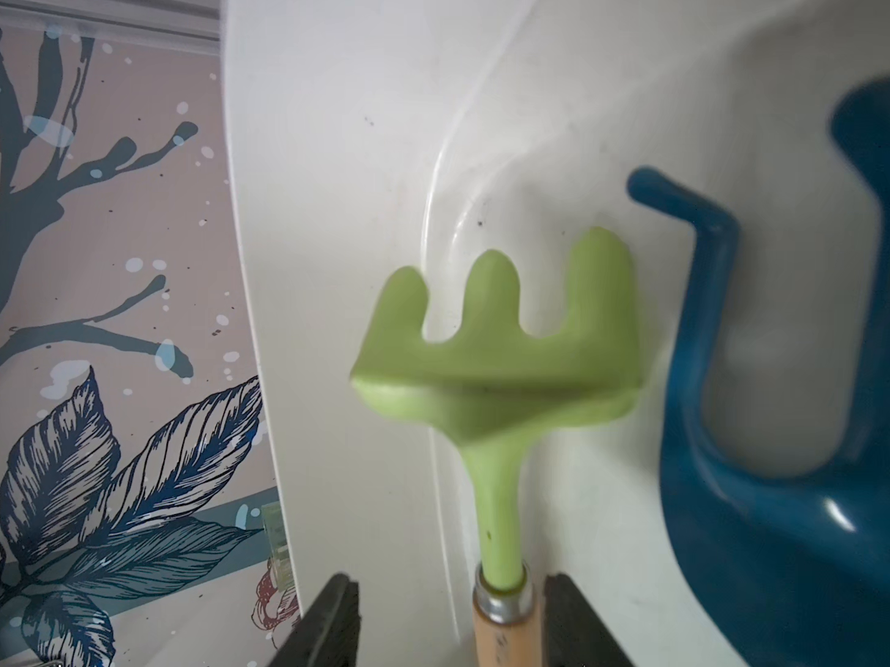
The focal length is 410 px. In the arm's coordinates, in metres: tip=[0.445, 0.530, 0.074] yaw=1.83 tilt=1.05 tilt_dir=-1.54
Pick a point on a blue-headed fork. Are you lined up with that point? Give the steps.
Blue-headed fork: at (808, 535)
Spot straight below the gripper: (609, 517)
Gap right in the image: about 0.046 m
Gap up in the image: about 0.027 m, after correcting for the viewing angle (in raw pixels, the point is below the landing spot)
Image right, in the arm's axes = (cos(yaw), sin(yaw)) = (cos(1.83), sin(1.83)) = (-0.256, 0.967)
Image up, in the arm's axes = (-sin(yaw), cos(yaw)) = (-0.967, -0.256)
Move = gap right * image right + gap up * image up = 0.046 * (-0.256, 0.967) + 0.027 * (-0.967, -0.256) = (-0.038, 0.038) m
New position = tip + move = (0.445, 0.530) + (-0.038, 0.038) = (0.407, 0.568) m
Length of the move = sqrt((-0.038)^2 + 0.038^2) = 0.054 m
Lined up (within 0.02 m)? 0.054 >= 0.02, so no
